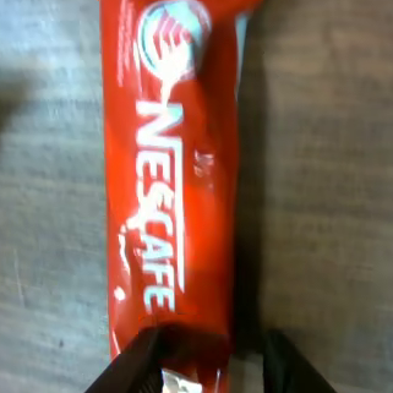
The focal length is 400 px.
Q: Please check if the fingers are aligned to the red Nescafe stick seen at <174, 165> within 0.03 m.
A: Nope
